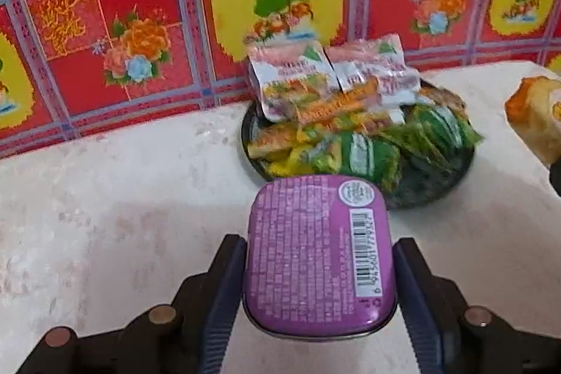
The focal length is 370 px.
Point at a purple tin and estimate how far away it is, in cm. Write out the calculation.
Position in the image: (319, 272)
Edges: (248, 257), (391, 257)
Span in pixels = 391 - 248 = 143 px
Actual span ≈ 4.4 cm
Distance = focal length * actual span / span in pixels = 370 * 4.4 / 143 = 11.4 cm
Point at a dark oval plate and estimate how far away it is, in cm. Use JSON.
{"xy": [422, 183], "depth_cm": 22.5}
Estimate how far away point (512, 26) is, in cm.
38.4
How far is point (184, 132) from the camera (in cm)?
29.1
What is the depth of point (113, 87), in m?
0.288
